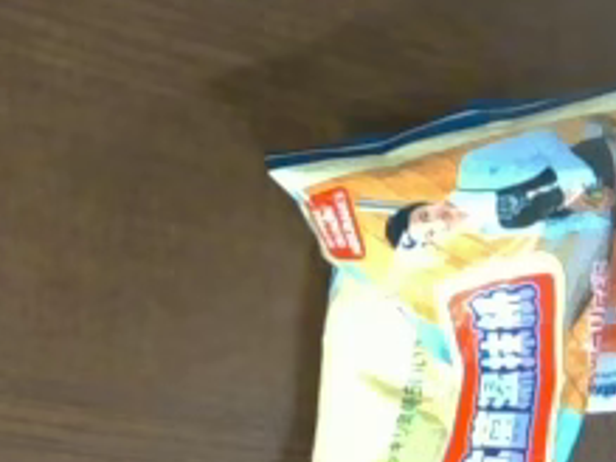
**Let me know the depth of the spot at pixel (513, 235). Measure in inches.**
13.6

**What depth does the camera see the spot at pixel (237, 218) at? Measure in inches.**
15.3

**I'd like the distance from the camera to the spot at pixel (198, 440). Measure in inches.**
14.9

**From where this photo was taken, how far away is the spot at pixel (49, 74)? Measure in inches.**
14.7

